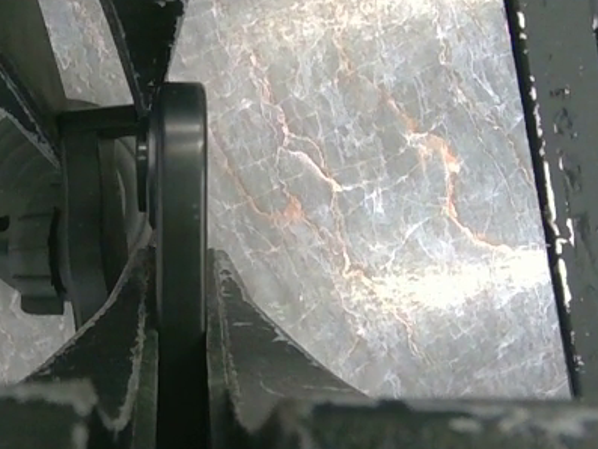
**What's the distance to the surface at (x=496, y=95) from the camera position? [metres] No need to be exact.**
Somewhere near 0.38m.

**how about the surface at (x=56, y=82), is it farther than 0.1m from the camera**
Yes.

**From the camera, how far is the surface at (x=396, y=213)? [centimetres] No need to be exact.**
That's 38cm.

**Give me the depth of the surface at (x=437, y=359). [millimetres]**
The surface at (x=437, y=359) sits about 386mm away.

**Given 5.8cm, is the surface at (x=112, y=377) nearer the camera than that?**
No.

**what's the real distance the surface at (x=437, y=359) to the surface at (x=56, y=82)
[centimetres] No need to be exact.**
About 28cm apart.

